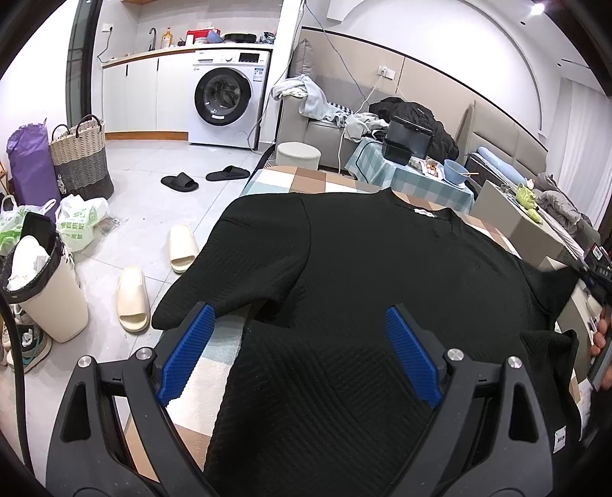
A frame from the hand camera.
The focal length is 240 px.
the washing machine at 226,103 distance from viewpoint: 170.3 centimeters
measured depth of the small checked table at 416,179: 104.9 centimeters
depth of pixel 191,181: 136.2 centimeters
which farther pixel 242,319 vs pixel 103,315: Pixel 103,315
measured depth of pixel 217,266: 25.4 centimeters
